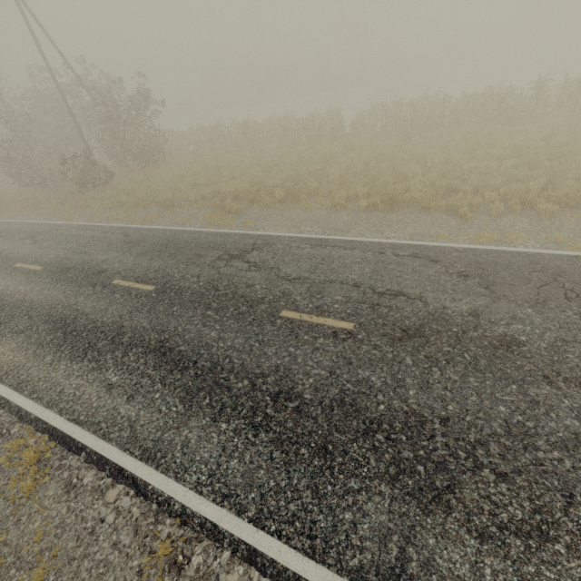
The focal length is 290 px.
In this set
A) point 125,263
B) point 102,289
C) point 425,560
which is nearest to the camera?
point 425,560

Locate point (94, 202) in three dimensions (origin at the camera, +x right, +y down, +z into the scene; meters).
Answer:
(-11.29, -5.06, 16.77)

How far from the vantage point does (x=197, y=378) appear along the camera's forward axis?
18.2ft

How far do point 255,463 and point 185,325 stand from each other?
3.62 m

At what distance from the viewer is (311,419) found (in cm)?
452

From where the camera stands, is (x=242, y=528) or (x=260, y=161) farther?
(x=260, y=161)

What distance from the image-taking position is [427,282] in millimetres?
6504

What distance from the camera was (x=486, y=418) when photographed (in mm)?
4070

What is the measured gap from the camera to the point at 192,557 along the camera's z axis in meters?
3.64

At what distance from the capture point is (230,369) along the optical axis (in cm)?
556

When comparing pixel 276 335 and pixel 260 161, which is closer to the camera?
pixel 276 335

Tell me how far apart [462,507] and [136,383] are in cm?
560

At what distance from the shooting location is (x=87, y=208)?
1672cm

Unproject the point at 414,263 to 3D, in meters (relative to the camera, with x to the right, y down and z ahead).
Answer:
(3.06, -0.66, 7.17)

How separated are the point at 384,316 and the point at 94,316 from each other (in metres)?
7.32

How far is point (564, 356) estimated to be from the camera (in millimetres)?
4574

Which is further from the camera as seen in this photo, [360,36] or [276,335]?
[360,36]

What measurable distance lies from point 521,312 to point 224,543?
607 cm

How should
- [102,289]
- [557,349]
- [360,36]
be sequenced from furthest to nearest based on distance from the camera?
[360,36] → [102,289] → [557,349]

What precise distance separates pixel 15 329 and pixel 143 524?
7088 millimetres

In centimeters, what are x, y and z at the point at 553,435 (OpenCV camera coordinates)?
(342, 188, 378)

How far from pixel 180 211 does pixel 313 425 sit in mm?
12219
